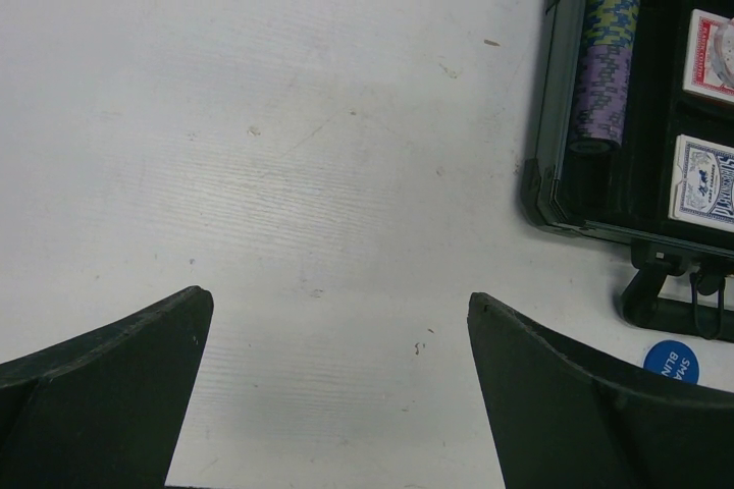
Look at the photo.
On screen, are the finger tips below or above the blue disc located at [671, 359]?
Above
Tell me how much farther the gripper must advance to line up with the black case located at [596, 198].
154 millimetres
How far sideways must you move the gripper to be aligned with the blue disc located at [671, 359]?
Right: 261 millimetres
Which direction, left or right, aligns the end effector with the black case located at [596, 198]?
Right
